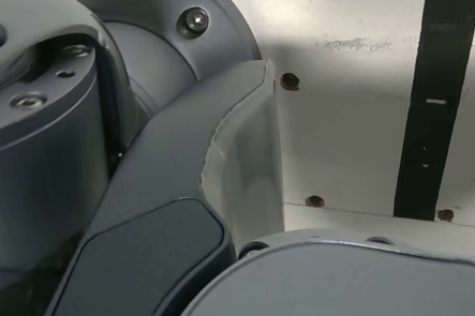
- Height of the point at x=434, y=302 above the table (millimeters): 128
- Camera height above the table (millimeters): 165
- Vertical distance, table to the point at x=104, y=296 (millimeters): 132
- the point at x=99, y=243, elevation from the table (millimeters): 123
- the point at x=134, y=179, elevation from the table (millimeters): 108
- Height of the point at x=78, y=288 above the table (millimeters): 131
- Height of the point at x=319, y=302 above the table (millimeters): 131
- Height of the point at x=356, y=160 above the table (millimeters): 0
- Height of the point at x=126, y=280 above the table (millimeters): 129
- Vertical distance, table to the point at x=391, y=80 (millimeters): 0
